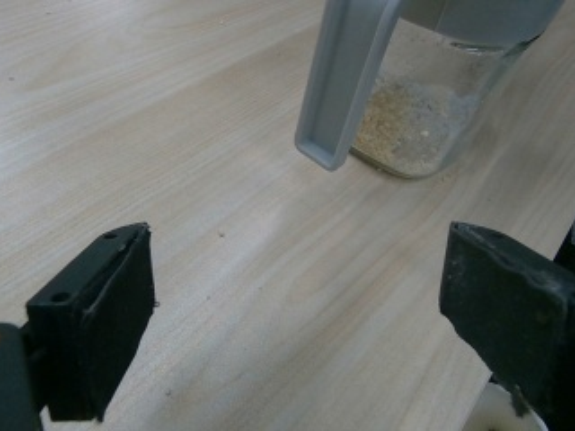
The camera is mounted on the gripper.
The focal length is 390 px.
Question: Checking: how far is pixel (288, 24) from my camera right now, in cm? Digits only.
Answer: 26.6

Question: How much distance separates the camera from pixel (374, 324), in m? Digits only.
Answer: 0.141

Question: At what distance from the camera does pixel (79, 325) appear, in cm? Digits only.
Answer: 6.2

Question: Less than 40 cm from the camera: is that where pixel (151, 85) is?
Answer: Yes.

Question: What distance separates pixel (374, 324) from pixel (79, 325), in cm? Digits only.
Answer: 10.5

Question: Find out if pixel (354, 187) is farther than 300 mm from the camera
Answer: No.

